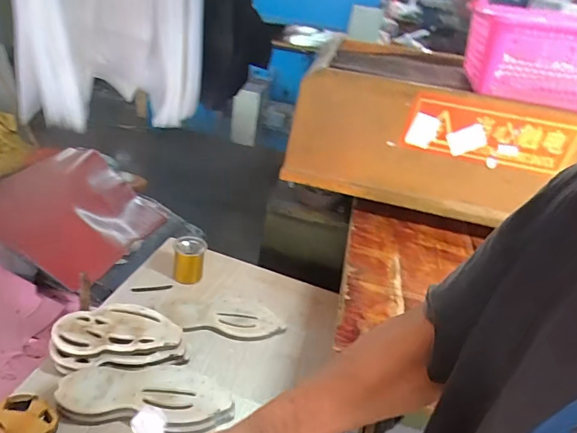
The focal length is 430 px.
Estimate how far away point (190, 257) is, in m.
1.00
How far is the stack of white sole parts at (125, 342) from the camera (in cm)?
81.0
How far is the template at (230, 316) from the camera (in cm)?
92.9
